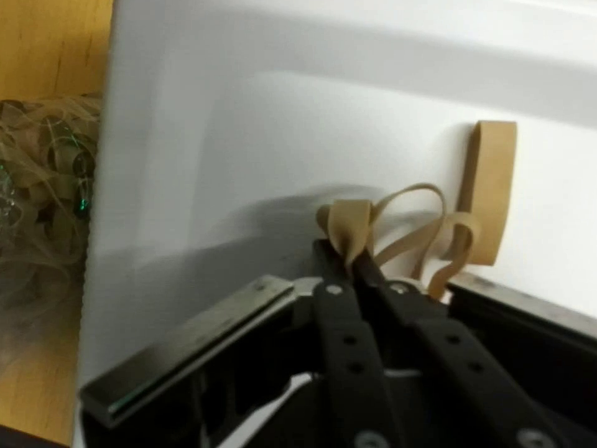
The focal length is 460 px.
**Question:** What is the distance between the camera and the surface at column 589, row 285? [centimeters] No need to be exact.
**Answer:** Roughly 20 centimeters

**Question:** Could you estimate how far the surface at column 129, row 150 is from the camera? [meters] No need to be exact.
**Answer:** Roughly 0.18 meters

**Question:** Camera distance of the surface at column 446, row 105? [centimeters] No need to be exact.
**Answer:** Roughly 18 centimeters

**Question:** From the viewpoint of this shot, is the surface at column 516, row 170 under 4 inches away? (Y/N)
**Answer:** N

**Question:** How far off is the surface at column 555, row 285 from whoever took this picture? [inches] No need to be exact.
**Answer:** Roughly 8 inches

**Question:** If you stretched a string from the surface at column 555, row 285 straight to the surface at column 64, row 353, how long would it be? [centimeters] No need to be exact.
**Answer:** Roughly 38 centimeters

